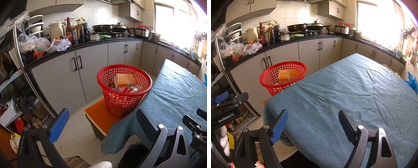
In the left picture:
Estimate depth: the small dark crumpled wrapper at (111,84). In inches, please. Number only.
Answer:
14.3
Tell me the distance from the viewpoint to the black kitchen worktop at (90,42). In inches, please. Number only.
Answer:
25.1
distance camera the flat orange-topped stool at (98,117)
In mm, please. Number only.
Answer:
344
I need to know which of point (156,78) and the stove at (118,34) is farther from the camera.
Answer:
stove at (118,34)
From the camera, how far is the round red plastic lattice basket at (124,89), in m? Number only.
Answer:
0.313
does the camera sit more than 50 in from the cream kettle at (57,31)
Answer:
No
